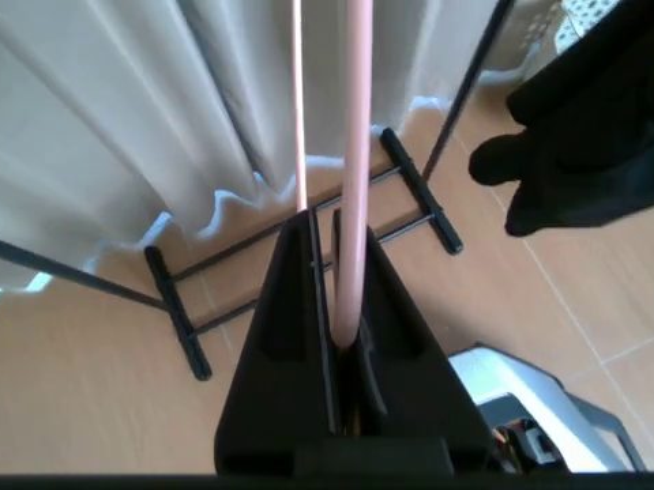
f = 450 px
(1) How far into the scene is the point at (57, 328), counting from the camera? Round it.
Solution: 122 centimetres
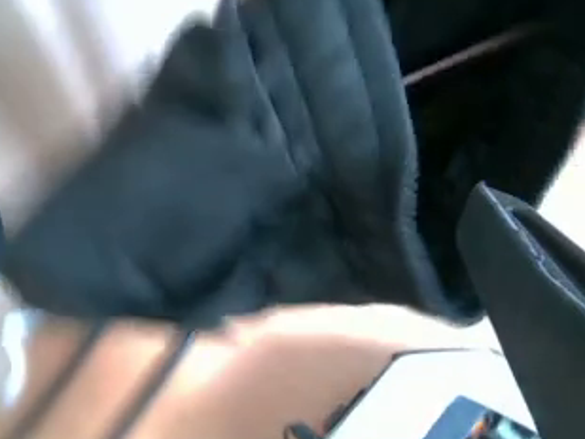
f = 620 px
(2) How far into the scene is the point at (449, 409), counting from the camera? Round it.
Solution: 101 centimetres
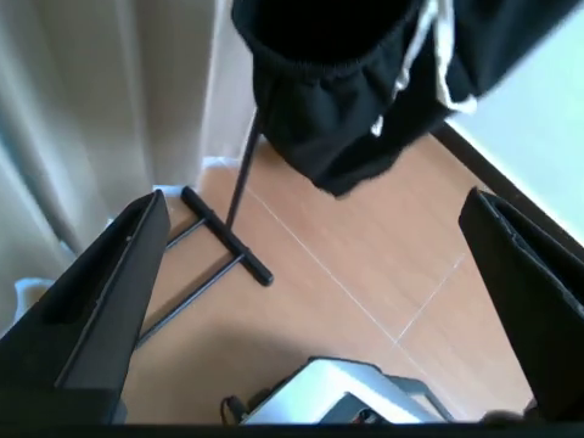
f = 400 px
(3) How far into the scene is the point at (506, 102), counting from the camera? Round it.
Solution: 146 centimetres
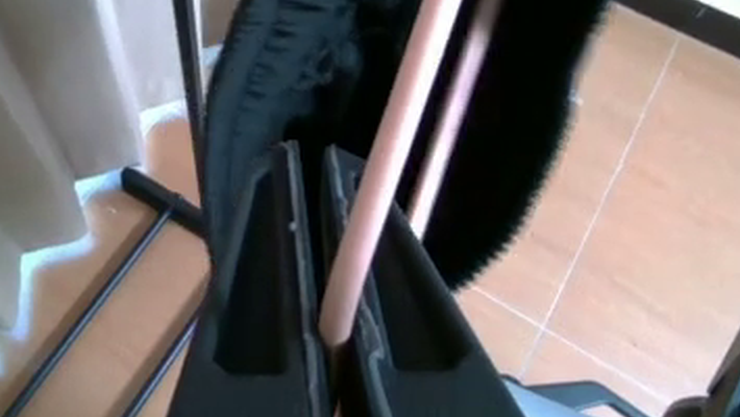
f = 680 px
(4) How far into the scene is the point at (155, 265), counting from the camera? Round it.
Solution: 121 centimetres
